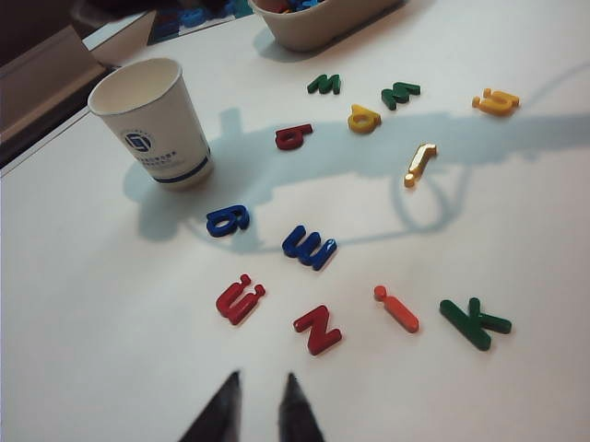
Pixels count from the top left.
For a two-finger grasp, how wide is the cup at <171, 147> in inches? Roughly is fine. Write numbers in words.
Two inches.
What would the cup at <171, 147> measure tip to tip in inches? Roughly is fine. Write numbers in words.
Four inches.
